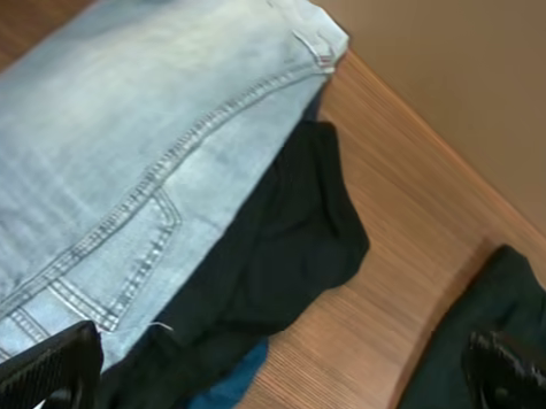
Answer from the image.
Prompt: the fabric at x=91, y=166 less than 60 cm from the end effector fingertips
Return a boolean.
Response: true

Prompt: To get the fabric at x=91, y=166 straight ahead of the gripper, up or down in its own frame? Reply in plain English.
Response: For pointing at the fabric at x=91, y=166, the required vertical shift in the gripper's own frame is down.

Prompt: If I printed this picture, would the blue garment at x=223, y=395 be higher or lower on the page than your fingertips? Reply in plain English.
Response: In the picture, the blue garment at x=223, y=395 appears lower than the fingertips.

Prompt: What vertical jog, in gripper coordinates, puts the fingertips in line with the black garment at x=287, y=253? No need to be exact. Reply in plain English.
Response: The up/down move of the end effector in its own frame that lines it up with the black garment at x=287, y=253 is 11 cm down.

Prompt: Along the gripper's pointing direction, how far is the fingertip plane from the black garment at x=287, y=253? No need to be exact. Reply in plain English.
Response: 20 cm more.

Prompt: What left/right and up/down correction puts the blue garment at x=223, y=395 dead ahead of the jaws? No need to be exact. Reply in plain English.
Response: The move is 6 cm to the left and 23 cm down.

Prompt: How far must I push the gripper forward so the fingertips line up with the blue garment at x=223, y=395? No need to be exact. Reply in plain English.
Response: About 16 cm.

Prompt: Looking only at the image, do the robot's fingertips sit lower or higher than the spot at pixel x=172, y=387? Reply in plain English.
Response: In the image, the robot's fingertips appear higher than the spot at pixel x=172, y=387.

